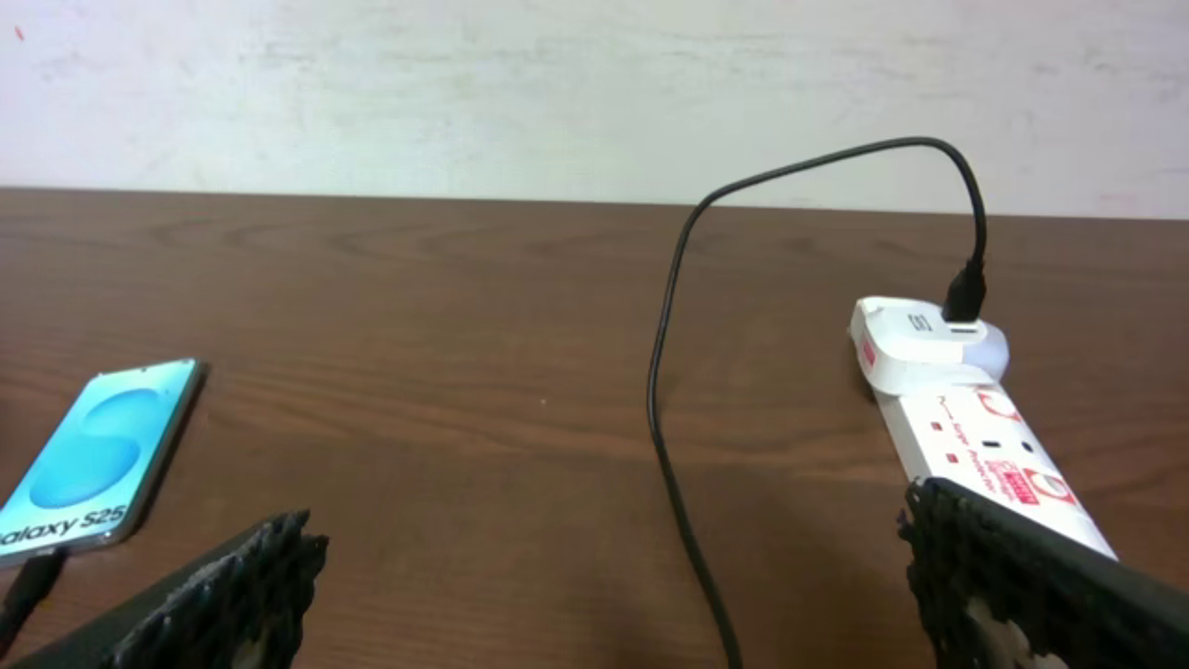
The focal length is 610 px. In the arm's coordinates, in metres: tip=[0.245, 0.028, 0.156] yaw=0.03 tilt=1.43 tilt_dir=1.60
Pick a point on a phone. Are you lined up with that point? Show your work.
Phone: at (77, 504)
Spot straight below the gripper: below the picture
Gap right in the picture ≈ -0.261 m
Gap up in the picture ≈ 0.145 m
Picture right, in the arm's axes = (cos(yaw), sin(yaw)) = (cos(0.03), sin(0.03)) = (1.000, 0.030)
Picture up, in the arm's axes = (-sin(yaw), cos(yaw)) = (-0.030, 1.000)
Move = gap right * picture right + gap up * picture up = -0.261 * (1.000, 0.030) + 0.145 * (-0.030, 1.000) = (-0.265, 0.137) m
Goal = tip + move = (0.245, 0.028) + (-0.265, 0.137) = (-0.020, 0.165) m
Distance to move = sqrt((-0.265)^2 + 0.137^2) = 0.298 m
Lined up (within 0.02 m)? 0.298 >= 0.02, so no
